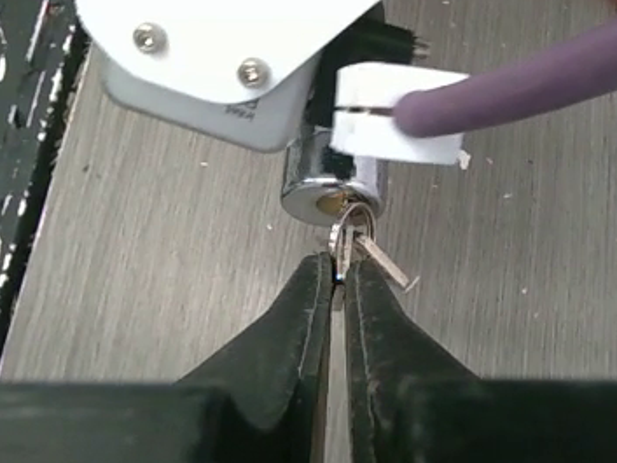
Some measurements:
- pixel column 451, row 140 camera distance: 11 cm.
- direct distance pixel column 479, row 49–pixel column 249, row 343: 27 cm.
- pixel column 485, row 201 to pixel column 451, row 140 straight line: 22 cm.
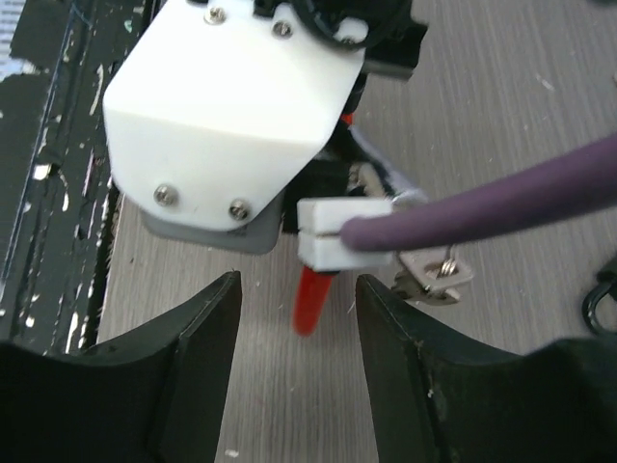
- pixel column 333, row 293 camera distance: 28 cm.
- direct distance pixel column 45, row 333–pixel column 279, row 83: 25 cm.
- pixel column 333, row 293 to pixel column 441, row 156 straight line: 16 cm.
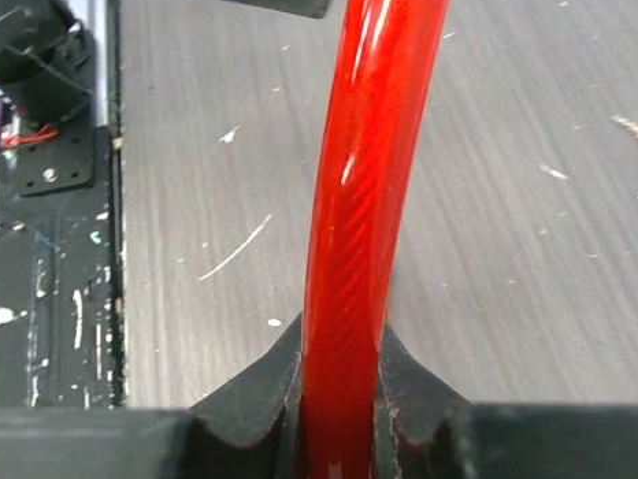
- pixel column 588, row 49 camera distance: 52 cm.
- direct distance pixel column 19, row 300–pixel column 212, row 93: 25 cm.
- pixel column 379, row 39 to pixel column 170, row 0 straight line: 62 cm.
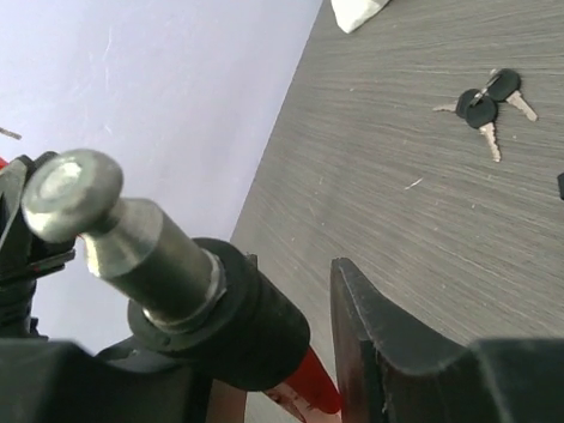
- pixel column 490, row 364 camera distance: 3 cm.
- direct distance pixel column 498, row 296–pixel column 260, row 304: 31 cm.
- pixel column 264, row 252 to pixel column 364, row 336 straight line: 64 cm.
